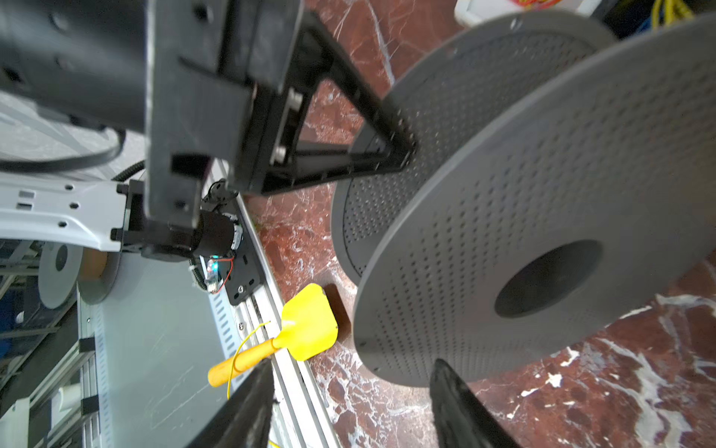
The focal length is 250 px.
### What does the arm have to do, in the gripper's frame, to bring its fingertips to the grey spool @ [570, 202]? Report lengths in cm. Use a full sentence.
Along the gripper's own axes, the grey spool @ [570, 202] is offset from the fingertips by 7.4 centimetres to the right, 5.7 centimetres up and 1.4 centimetres forward.

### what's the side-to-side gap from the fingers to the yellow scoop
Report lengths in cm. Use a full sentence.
The side-to-side move that centers the gripper on the yellow scoop is 4.4 centimetres to the left.

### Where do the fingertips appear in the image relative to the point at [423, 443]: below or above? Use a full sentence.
The fingertips appear above the point at [423, 443] in the image.

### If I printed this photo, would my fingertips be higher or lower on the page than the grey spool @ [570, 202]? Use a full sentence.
In the photo, the fingertips appear lower than the grey spool @ [570, 202].

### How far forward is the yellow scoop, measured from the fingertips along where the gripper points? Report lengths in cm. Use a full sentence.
The axial distance from the jaws to the yellow scoop is 15.6 centimetres.

